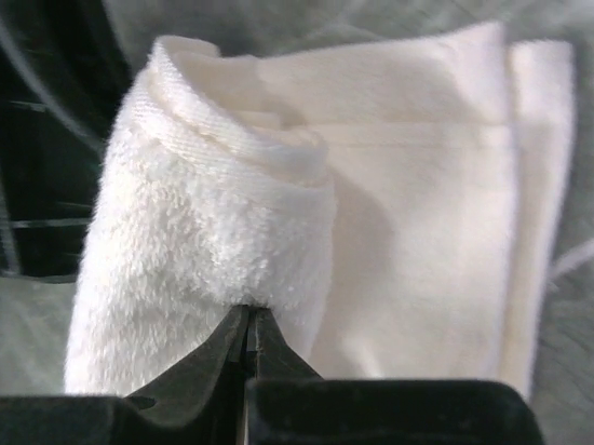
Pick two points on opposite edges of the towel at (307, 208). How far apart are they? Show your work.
Physical size: about 13.1 cm
Endpoints: (97, 208), (558, 209)
Apparent size = sqrt((558 - 97)^2 + (209 - 208)^2) = 461 px
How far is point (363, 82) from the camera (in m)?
0.153
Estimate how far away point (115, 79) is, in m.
0.172
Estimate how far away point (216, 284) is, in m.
0.137
